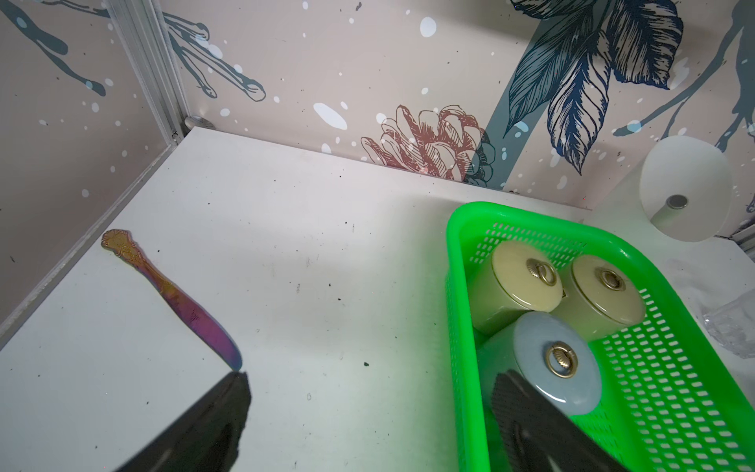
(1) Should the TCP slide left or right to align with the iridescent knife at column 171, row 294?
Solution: Left
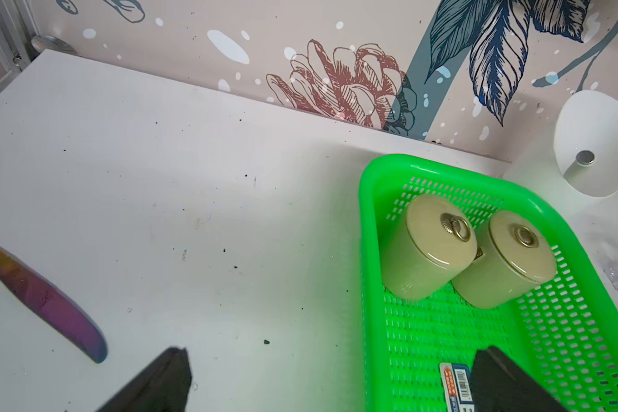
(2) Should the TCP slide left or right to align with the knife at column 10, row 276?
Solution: Left
